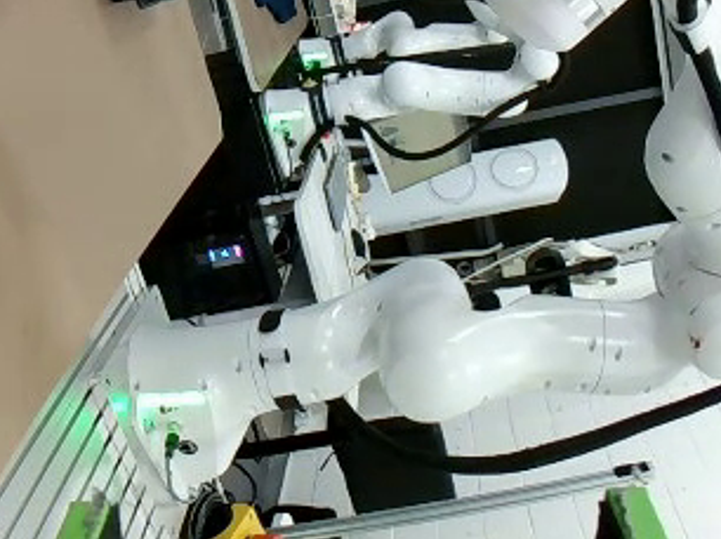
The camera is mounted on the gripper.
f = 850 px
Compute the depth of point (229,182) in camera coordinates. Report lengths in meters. 1.9
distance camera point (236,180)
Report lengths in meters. 1.9
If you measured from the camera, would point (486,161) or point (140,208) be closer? point (140,208)
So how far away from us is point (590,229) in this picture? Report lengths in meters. 5.2
